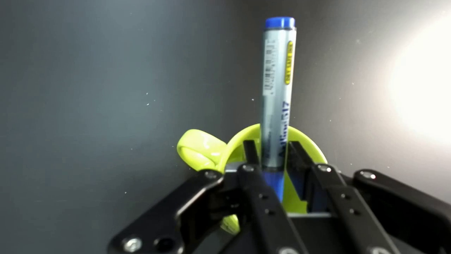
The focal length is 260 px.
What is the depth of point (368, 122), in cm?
32.6
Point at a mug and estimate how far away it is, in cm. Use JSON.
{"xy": [205, 152], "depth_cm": 19.8}
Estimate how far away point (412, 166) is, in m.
0.316
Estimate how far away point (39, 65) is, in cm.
27.4
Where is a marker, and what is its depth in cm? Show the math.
Position in the image: (279, 35)
Edges: (262, 107), (289, 109)
Size in the image = sqrt((289 - 262)^2 + (109 - 107)^2) = 27 px
Real size: about 1.6 cm
Distance from the camera = focal length * real size / size in the image = 260 * 1.6 / 27 = 15.4 cm
